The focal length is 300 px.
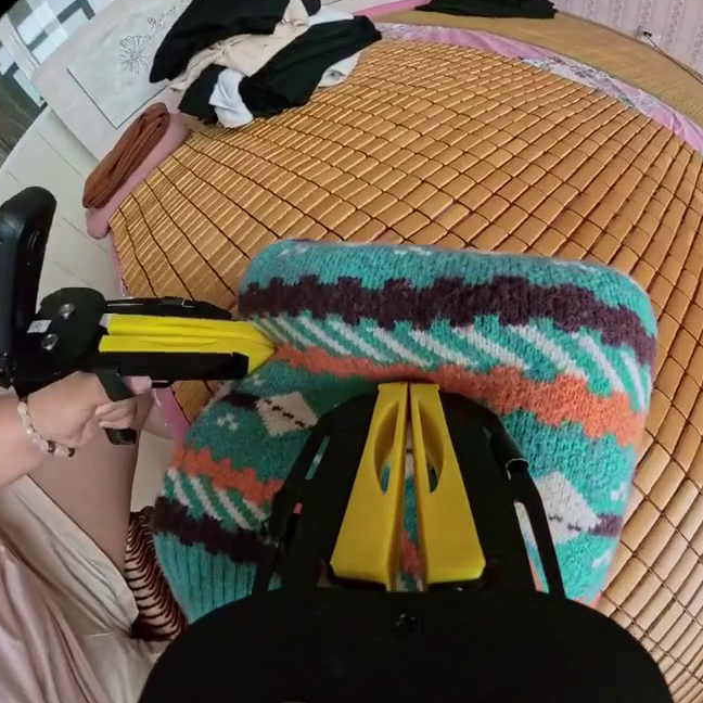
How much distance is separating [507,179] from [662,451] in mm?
306

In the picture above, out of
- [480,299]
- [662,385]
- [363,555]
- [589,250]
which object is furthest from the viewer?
[589,250]

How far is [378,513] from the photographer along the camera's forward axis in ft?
0.22

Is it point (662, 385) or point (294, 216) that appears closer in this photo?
point (662, 385)

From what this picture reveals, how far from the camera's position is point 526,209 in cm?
25.4

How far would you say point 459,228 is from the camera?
26.6 centimetres

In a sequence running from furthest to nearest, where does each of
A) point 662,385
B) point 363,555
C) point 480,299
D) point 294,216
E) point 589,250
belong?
point 294,216 → point 589,250 → point 662,385 → point 480,299 → point 363,555

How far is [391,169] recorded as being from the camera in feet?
1.05

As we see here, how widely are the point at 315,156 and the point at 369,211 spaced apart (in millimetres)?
150

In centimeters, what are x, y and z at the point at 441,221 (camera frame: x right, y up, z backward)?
(8.2, 12.8, -27.4)

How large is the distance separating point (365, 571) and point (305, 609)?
16mm

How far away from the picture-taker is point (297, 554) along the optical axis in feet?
0.20

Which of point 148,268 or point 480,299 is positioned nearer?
point 480,299

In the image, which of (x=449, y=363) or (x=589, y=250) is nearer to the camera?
(x=449, y=363)

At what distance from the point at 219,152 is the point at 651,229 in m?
0.64

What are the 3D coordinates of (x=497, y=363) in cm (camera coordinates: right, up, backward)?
(5.7, -0.4, -11.0)

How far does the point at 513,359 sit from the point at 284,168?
0.40 meters

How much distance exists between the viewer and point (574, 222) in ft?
0.77

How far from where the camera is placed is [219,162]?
1.458ft

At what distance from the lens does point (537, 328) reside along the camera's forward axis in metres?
0.10

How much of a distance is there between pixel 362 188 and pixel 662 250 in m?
0.33

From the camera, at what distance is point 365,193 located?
1.030ft

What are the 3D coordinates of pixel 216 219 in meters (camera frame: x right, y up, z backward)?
(-0.184, 0.175, -0.375)
